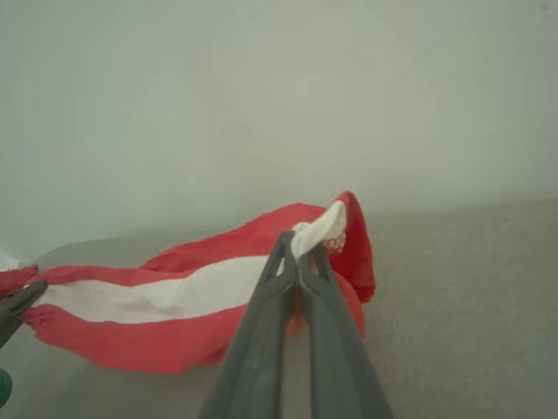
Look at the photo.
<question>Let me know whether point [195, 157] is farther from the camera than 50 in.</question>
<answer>no</answer>
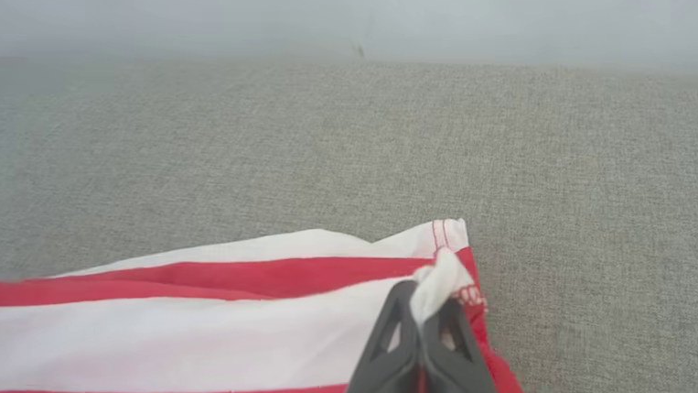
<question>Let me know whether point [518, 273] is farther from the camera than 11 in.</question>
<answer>no</answer>
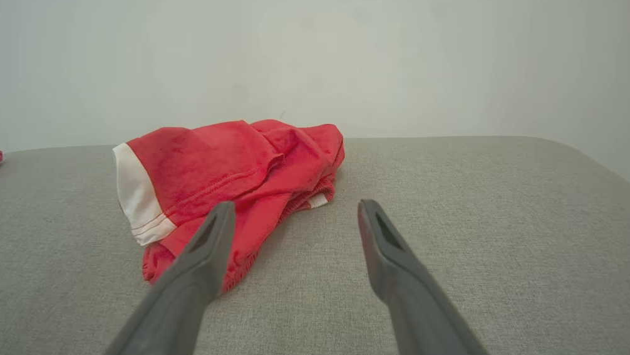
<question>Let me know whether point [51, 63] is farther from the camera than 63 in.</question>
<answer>no</answer>
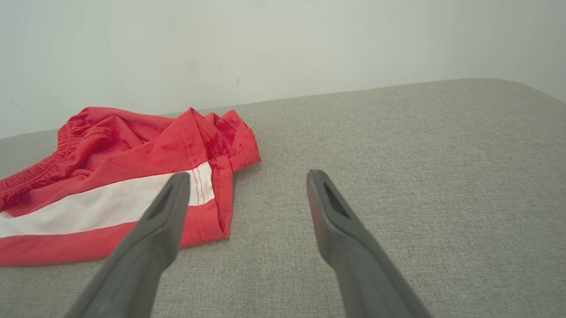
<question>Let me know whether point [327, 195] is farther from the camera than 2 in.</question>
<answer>yes</answer>
